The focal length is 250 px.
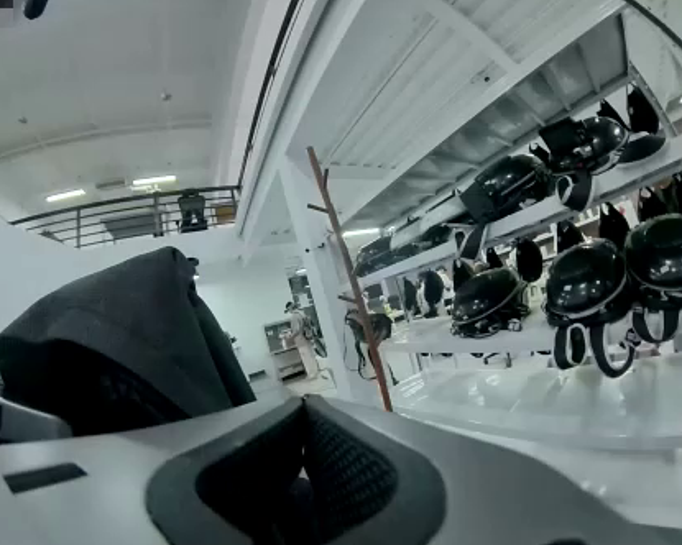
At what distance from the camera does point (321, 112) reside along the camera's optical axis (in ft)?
5.41

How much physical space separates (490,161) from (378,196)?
2.306ft

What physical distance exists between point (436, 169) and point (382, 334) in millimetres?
1013

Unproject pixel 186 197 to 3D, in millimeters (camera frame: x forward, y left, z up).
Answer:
(3785, 2702, 1352)

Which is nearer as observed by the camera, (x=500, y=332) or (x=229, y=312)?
(x=500, y=332)

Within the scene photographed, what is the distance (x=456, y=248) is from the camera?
37.96 inches

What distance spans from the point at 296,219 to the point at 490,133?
1444 millimetres

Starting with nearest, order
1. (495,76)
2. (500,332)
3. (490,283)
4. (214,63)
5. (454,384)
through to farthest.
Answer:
(500,332) < (490,283) < (454,384) < (495,76) < (214,63)

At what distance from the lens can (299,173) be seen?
1.94 m

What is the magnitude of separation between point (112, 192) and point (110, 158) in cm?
89.4

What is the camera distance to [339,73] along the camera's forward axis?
134.1 centimetres

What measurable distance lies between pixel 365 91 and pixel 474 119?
4.599 ft

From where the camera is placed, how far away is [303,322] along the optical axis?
445.5 cm

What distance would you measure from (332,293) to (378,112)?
5.741ft

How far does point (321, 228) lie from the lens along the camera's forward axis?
185.8 centimetres

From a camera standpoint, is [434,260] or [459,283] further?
[459,283]

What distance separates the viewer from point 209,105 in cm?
403.8

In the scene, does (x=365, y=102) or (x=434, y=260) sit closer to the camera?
(x=434, y=260)

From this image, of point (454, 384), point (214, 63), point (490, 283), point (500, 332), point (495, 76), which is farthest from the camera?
point (214, 63)

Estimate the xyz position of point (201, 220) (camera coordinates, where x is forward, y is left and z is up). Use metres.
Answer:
(3.917, 2.451, 0.936)

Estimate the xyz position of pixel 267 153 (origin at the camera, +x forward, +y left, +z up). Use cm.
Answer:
(227.1, 71.8, 120.2)

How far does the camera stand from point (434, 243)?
3.507 feet

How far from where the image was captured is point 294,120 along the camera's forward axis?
1.68 m
